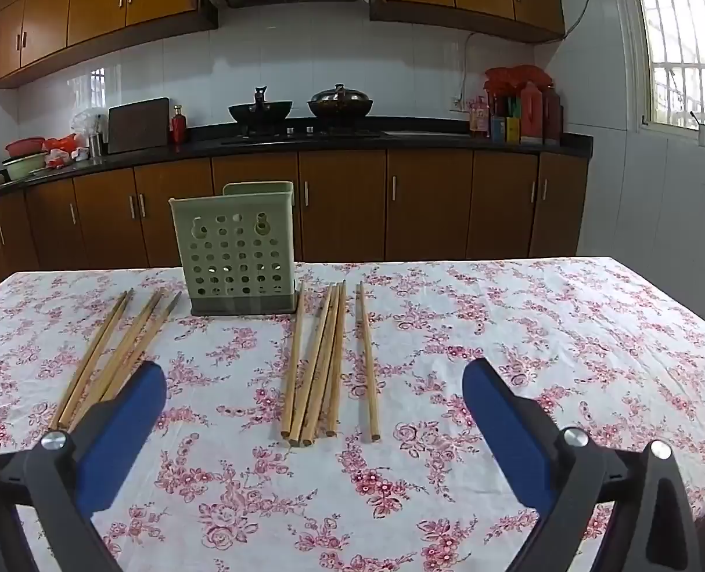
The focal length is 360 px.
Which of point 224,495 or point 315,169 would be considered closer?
point 224,495

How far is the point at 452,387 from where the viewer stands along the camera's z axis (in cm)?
29.8

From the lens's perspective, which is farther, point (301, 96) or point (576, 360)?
point (301, 96)

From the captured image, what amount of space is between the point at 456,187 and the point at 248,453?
153.6 centimetres

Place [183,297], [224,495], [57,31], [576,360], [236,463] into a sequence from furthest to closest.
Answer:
[57,31]
[183,297]
[576,360]
[236,463]
[224,495]

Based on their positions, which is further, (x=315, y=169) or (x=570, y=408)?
(x=315, y=169)

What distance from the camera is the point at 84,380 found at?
266mm

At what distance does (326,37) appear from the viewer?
1656mm

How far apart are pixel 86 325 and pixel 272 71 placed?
184.6cm

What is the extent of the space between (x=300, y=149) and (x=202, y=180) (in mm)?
444

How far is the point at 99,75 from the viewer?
59.77 inches

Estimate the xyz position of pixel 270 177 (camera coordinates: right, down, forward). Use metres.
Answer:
(-0.340, -0.459, 1.430)

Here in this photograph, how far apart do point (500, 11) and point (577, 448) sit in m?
2.099

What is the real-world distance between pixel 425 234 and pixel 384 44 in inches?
45.19

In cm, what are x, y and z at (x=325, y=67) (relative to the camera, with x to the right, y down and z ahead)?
(-12.6, -122.7, 173.1)

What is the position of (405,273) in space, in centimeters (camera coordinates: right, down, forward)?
(7.8, -1.8, 51.8)

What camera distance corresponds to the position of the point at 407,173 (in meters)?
1.495

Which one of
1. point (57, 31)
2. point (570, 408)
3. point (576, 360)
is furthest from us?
point (57, 31)

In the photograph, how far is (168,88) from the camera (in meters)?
1.647

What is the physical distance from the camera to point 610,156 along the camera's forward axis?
1380 millimetres

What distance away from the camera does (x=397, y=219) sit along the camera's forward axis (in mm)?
1584

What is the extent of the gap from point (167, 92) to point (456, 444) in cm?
220.4

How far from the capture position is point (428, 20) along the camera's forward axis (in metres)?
1.572
